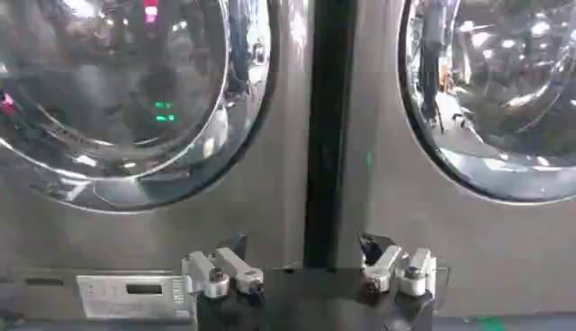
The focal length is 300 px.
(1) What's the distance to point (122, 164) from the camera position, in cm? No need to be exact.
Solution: 78
